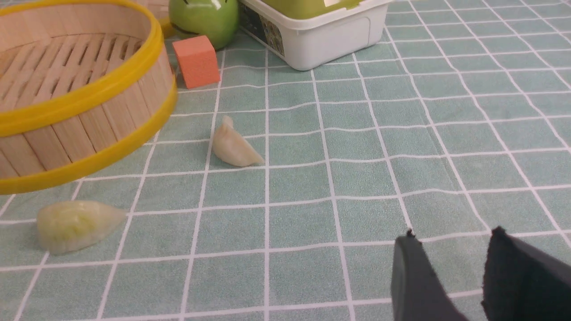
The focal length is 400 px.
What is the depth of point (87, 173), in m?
0.319
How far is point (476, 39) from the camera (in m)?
0.449
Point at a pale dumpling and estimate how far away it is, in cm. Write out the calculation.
Pixel: (76, 223)
Opposite edges: (77, 201), (86, 246)
Span in the image = sqrt((86 - 77)^2 + (246 - 201)^2) = 46 px
True span: about 3.1 cm
Depth = focal length * true span / span in the image = 400 * 3.1 / 46 = 27.0 cm
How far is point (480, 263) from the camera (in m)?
0.245
